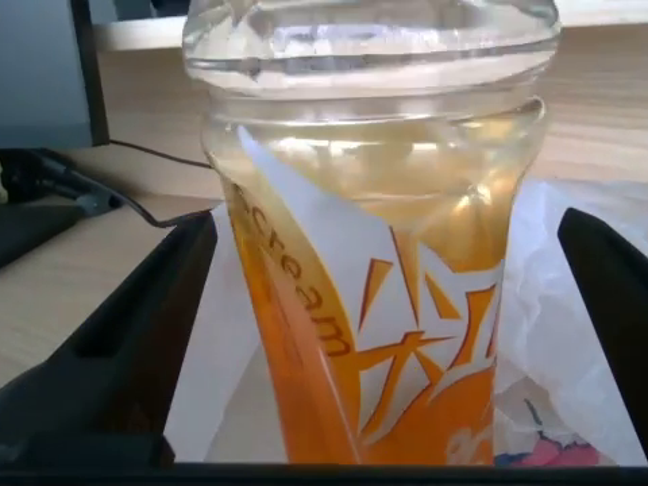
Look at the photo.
Measured in 3D, the distance from point <114, 161> to point <43, 87> is eight inches.
Measured in 3D, the distance from point <571, 111> to point <574, 429> is nine inches.
Measured in 3D, the distance from point <27, 340> to point <124, 165> is nine inches.
Point <27, 340> lies at roughly twelve inches from the camera.
The photo places point <114, 161> at a depth of nineteen inches.
